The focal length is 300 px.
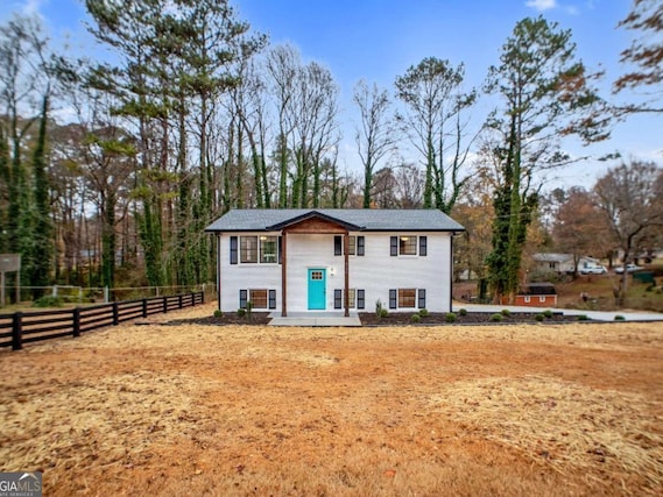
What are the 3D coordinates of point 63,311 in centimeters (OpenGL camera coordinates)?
(-876, -206, -1001)

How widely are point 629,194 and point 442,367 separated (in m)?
5.31

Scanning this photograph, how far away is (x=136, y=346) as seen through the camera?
876 cm

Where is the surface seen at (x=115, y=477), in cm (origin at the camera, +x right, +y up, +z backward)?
(-222, -237, -314)

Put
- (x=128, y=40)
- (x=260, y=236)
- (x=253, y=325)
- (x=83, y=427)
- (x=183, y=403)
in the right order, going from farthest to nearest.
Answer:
(x=128, y=40) > (x=260, y=236) > (x=253, y=325) > (x=183, y=403) > (x=83, y=427)

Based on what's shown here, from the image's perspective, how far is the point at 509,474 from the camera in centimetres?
305

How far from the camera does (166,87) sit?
19627 millimetres

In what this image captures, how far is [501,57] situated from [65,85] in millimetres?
27899

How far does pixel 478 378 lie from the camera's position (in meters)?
5.95

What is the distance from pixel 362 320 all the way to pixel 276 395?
8199 millimetres

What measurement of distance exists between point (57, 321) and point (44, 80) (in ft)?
52.8

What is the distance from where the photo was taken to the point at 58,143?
66.6 ft

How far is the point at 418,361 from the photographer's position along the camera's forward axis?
7.26m

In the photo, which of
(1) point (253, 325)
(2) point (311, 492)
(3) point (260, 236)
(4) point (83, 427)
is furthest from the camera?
(3) point (260, 236)

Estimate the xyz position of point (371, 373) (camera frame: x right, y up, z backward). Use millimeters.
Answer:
(874, -2698, -6399)

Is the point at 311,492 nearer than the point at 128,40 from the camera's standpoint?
Yes

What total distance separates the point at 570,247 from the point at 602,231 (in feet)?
47.6

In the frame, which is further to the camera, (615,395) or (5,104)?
(5,104)

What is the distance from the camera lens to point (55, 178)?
21905 mm

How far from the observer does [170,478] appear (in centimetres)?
308

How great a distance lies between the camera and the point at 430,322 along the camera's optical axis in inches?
499

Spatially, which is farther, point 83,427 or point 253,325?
point 253,325

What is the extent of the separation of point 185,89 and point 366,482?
23.6m
